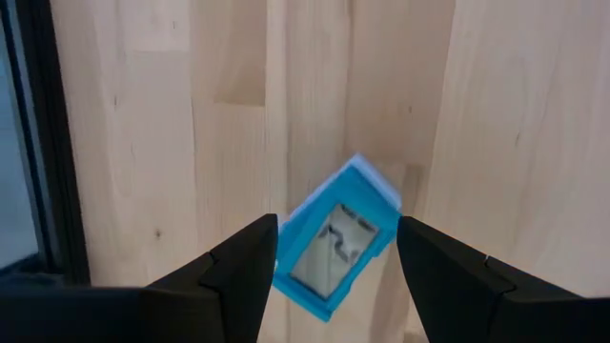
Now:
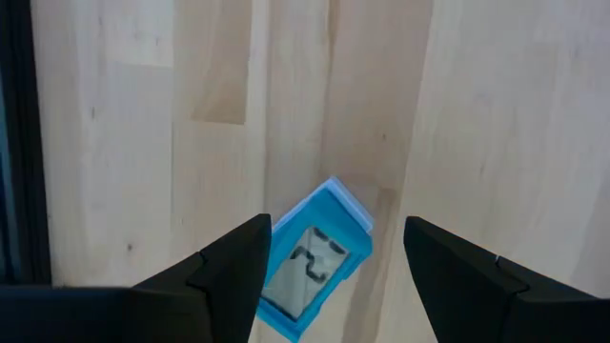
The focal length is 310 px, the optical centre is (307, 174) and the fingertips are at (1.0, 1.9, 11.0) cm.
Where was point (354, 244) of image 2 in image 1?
[383, 221]
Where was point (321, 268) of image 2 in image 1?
[351, 245]
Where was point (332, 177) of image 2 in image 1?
[357, 154]
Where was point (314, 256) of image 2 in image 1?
[342, 234]
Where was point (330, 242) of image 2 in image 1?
[358, 219]
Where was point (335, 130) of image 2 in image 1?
[359, 106]
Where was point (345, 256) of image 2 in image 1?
[375, 233]
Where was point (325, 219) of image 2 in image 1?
[352, 197]
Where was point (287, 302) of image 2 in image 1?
[317, 282]
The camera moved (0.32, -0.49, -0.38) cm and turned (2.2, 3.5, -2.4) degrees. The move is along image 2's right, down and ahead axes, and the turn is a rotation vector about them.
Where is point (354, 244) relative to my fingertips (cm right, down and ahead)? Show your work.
Match in image 1: (383, 221)
Lens distortion: small
With the camera's turn undone = (383, 221) rotated by (-2.2, -3.5, 2.4) degrees = (361, 235)
Parallax in y = 235 − 244 = -9 px, too small to triangulate
Estimated depth ≈ 13.2 cm
Right of the camera = (x − centre x) × depth / focal length = (354 − 307) × 13.2 / 310 = 2.0 cm
Down from the camera = (y − centre y) × depth / focal length = (244 − 174) × 13.2 / 310 = 3.0 cm
From the fingertips = (right, down, depth) − fingertips = (2.0, 3.0, 13.2) − (1.0, 1.9, 11.0) = (1.0, 1.1, 2.2) cm
Between the fingers? no
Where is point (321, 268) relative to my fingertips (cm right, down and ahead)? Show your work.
Match in image 1: (351, 245)
Lens distortion: small
With the camera's turn undone = (351, 245) rotated by (-2.2, -3.5, 2.4) degrees = (329, 259)
Parallax in y = 259 − 268 = -9 px, too small to triangulate
Estimated depth ≈ 13.8 cm
Right of the camera = (x − centre x) × depth / focal length = (321 − 307) × 13.8 / 310 = 0.6 cm
Down from the camera = (y − centre y) × depth / focal length = (268 − 174) × 13.8 / 310 = 4.2 cm
From the fingertips = (right, down, depth) − fingertips = (0.6, 4.2, 13.8) − (1.0, 1.9, 11.0) = (-0.4, 2.3, 2.8) cm
Between the fingers? no
